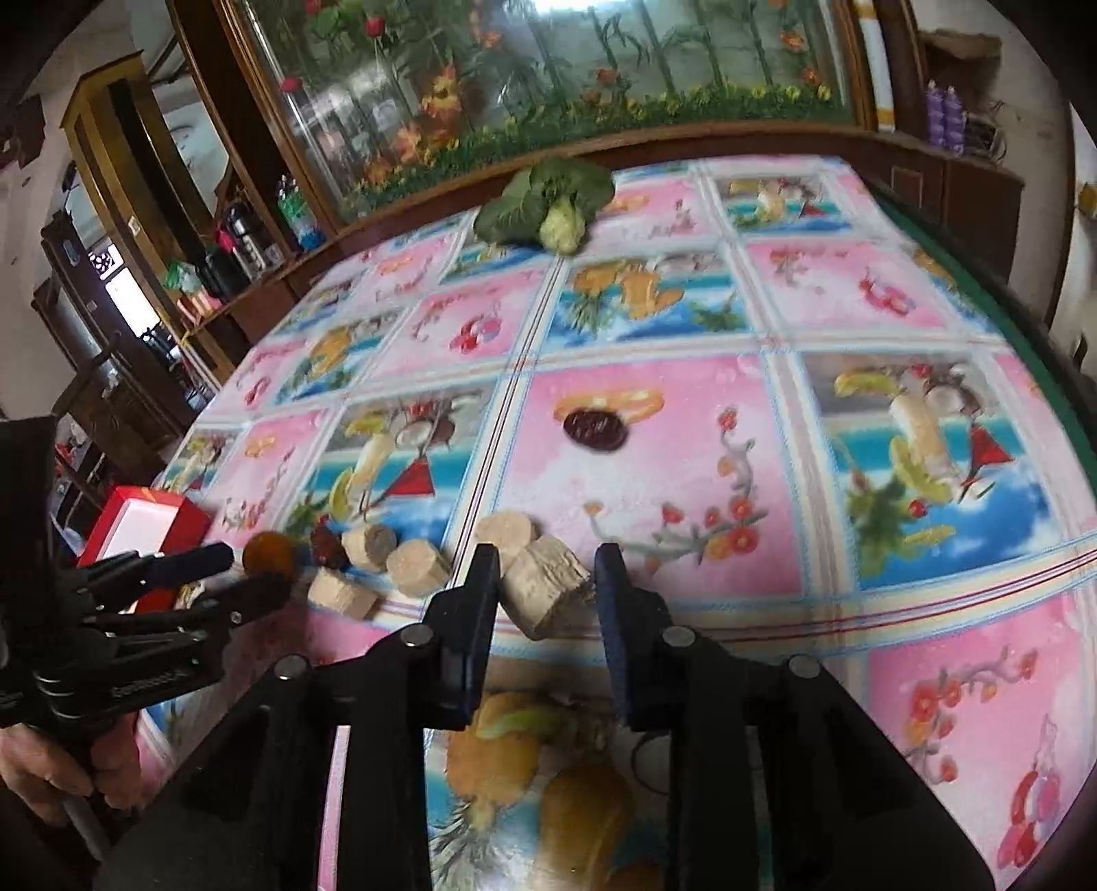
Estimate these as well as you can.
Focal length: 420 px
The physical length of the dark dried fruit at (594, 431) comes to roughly 2.9 centimetres.
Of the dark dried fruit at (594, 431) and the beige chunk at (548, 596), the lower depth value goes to the beige chunk.
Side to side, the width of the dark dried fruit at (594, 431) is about 1.8 centimetres.
